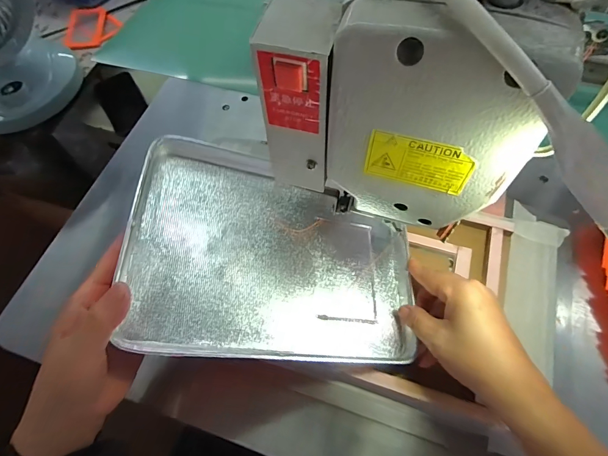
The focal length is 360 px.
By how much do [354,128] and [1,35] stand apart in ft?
1.812

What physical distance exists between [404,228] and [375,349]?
0.129 meters

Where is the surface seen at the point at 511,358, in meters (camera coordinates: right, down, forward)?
(0.150, 0.094, 0.256)

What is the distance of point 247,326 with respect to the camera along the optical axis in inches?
11.67

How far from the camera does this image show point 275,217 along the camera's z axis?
0.347 metres

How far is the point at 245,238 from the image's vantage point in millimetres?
327

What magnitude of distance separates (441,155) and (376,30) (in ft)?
0.252

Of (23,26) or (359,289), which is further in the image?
(23,26)

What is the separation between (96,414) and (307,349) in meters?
0.163

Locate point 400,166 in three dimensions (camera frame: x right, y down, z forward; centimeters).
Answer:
(5.9, -3.8, 21.9)

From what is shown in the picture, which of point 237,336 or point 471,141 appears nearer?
point 471,141

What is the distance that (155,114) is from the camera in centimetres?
50.0

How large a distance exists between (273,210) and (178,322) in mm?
134

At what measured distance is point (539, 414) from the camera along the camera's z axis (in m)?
0.234

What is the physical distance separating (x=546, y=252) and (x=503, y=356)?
0.580 feet

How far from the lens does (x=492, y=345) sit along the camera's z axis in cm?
26.1

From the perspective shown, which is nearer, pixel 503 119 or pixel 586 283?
pixel 503 119

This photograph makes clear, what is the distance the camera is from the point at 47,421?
241 millimetres

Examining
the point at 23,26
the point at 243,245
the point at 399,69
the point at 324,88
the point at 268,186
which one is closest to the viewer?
the point at 399,69

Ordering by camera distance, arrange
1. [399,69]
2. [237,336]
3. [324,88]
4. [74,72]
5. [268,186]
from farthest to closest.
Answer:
[74,72]
[268,186]
[237,336]
[324,88]
[399,69]

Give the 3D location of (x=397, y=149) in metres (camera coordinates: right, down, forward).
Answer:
(0.054, -0.046, 0.208)

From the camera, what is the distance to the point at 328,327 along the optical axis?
321 millimetres

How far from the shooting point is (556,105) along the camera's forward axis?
149mm
